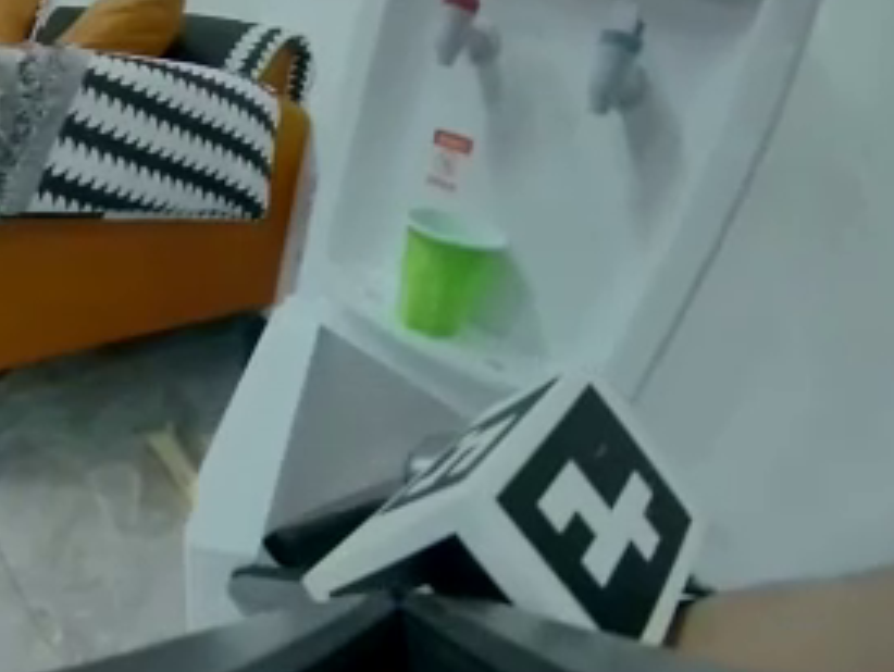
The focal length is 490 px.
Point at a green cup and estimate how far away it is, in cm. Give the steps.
Pixel: (455, 252)
Edge pixels: (404, 263), (484, 289)
Span in pixels = sqrt((484 - 404)**2 + (289 - 263)**2) = 84 px
Real span ~ 5.7 cm
Depth = focal length * real span / span in pixels = 490 * 5.7 / 84 = 33.2 cm
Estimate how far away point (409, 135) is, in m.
0.373
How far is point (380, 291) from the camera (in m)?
0.390
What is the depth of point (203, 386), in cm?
91.8
